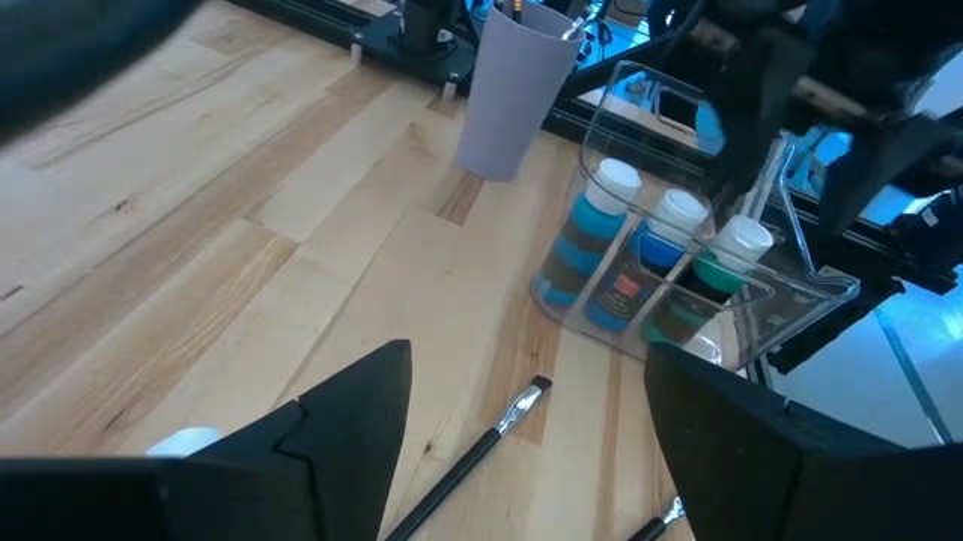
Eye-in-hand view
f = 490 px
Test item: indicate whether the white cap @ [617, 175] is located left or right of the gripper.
right
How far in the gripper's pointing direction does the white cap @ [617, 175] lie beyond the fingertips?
18.6 centimetres
